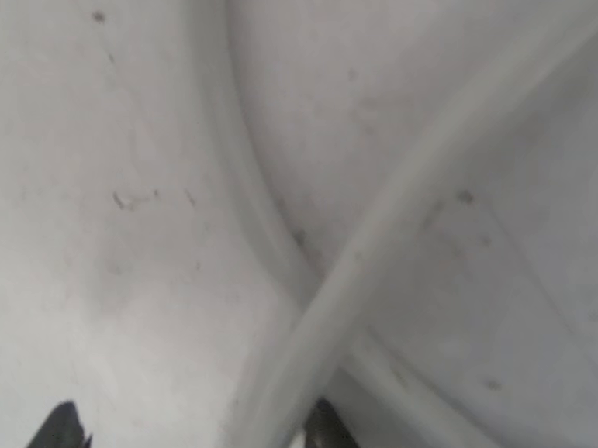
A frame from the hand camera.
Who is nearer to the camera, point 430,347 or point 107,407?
point 430,347
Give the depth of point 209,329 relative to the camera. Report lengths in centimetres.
~10.0 centimetres
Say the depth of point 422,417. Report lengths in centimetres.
~8.9 centimetres
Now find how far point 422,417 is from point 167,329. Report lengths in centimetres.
~4.7 centimetres
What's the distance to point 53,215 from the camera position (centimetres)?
~10.1 centimetres
